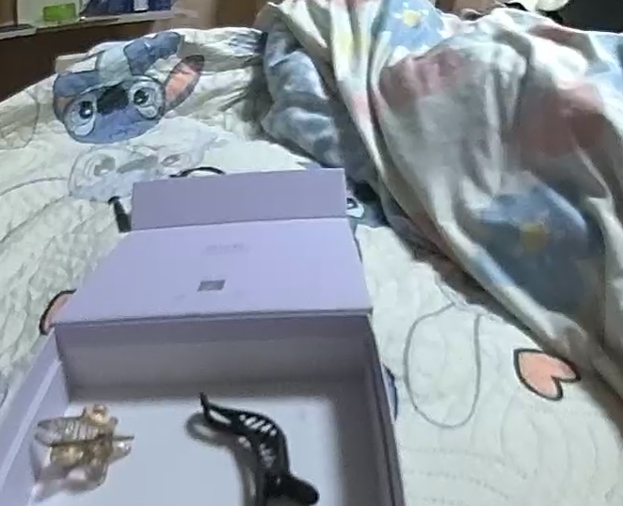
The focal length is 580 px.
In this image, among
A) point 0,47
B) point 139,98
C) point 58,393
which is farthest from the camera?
point 0,47

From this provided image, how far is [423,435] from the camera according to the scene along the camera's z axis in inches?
13.81

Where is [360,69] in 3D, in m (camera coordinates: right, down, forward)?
(0.070, -0.259, 0.783)

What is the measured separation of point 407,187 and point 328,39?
1.069 feet

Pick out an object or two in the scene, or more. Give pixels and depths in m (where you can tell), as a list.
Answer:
- open lavender box (385, 446)
- gold star-shaped clip (84, 441): 0.316 m

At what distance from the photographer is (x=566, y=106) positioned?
495mm

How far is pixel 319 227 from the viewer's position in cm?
55.9

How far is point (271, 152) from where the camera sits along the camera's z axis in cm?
77.4

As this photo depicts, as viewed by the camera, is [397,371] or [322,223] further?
[322,223]

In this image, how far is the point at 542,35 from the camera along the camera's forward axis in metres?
0.623

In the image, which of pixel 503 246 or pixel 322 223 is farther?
pixel 322 223

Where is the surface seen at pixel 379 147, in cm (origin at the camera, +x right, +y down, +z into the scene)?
(8.2, -12.9, 69.0)

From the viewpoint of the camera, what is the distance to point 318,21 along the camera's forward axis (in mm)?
867

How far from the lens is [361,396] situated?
0.382 meters

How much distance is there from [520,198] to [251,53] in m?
0.574

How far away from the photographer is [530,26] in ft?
2.159

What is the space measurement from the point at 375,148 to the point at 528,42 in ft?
0.734

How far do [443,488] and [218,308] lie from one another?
0.612ft
